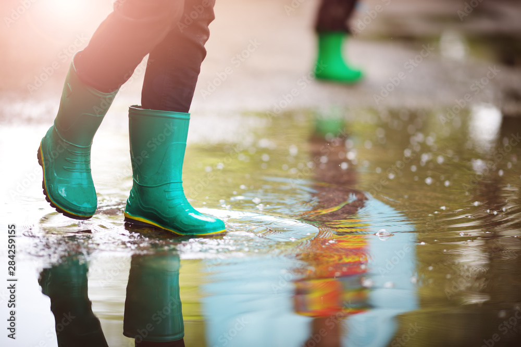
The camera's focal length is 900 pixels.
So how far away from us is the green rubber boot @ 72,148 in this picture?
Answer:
140.1 cm
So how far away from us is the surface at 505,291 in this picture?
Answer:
121.3 cm
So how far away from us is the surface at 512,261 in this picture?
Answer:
132.4 cm
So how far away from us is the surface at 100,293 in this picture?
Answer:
116.3 cm
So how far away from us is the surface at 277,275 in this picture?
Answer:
123.7 cm
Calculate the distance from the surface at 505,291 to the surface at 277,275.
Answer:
30.8 cm
